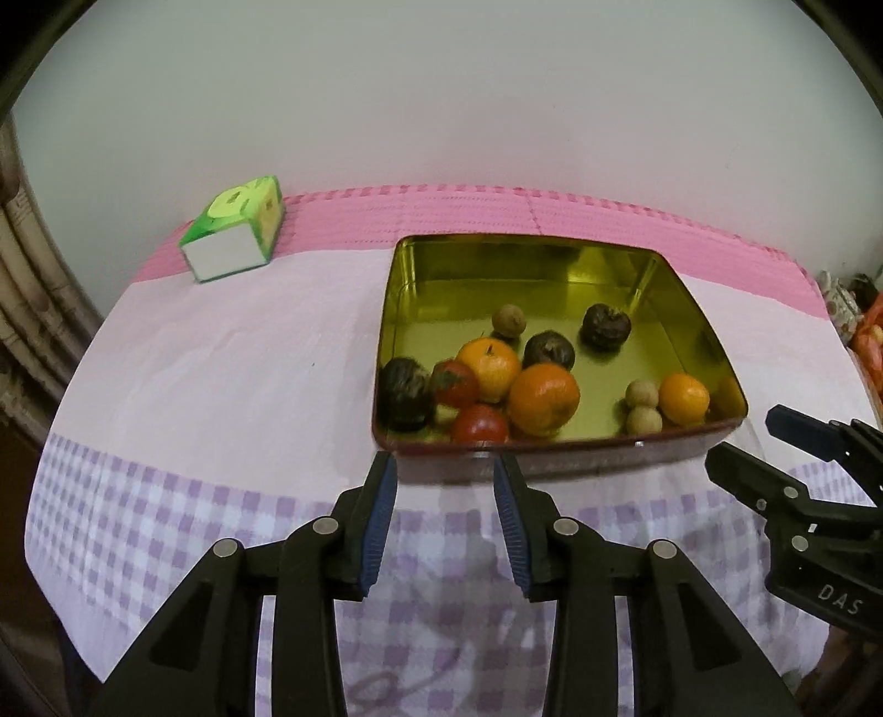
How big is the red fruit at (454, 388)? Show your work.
Physical span ≈ 2.6 cm
Endpoints: (454, 359), (454, 407)
Span in pixels = 407 - 359 = 48 px
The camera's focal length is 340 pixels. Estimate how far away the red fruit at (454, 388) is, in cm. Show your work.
Depth = focal length · physical span / span in pixels = 340 · 2.6 / 48 = 18.4 cm
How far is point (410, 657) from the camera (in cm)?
12.8
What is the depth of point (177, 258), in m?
0.353
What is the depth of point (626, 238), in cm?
34.8
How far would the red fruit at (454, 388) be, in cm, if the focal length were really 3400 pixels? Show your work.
Depth = focal length · physical span / span in pixels = 3400 · 2.6 / 48 = 184.2 cm
